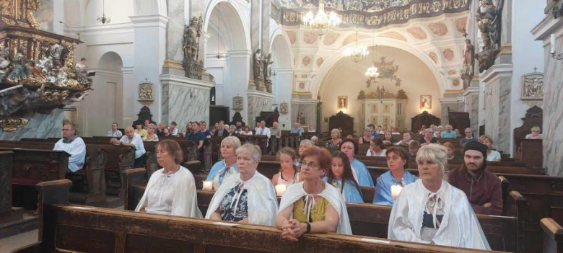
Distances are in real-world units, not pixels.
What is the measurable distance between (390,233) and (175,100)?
39.4ft

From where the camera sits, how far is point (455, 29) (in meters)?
23.4

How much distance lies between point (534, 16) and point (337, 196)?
29.7 ft

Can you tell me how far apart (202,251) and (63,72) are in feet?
27.8

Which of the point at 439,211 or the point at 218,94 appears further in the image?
the point at 218,94

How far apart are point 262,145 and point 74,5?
32.2 feet

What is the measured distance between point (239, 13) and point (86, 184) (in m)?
13.2

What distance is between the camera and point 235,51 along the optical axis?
19500 mm

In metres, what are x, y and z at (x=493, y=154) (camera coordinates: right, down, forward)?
(3.48, 0.46, 7.04)

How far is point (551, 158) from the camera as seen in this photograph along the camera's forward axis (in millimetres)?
5906

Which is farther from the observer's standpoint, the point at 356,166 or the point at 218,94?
the point at 218,94

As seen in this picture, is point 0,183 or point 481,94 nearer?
point 0,183

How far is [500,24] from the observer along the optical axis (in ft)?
36.0

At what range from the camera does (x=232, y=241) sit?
2555mm

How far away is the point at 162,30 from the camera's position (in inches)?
542

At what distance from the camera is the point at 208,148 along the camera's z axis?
1063 centimetres

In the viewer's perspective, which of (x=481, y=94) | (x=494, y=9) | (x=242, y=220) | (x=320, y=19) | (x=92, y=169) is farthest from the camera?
(x=320, y=19)

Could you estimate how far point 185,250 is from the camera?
8.84 ft

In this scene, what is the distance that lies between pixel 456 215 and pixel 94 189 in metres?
5.83

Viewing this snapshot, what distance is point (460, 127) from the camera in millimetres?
17406

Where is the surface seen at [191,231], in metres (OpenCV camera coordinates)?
(-0.56, 0.65, 2.66)

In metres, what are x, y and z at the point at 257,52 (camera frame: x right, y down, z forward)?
(-1.12, -3.46, 19.94)

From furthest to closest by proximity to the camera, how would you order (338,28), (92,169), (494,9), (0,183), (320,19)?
1. (338,28)
2. (320,19)
3. (494,9)
4. (92,169)
5. (0,183)
